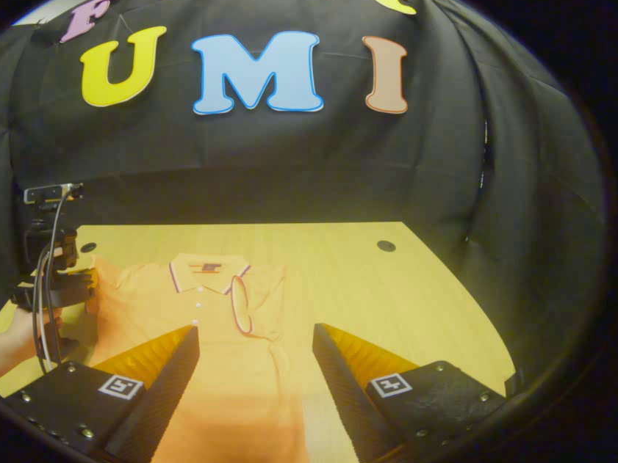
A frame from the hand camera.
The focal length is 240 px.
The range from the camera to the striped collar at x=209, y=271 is 44.3 cm.
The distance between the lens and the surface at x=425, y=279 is 49.6 cm.
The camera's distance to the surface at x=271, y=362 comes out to 29.2 cm.
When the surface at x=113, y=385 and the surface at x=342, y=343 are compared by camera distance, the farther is the surface at x=342, y=343.
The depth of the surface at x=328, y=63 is 49.5 cm.
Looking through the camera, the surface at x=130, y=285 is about 36.0 cm away.
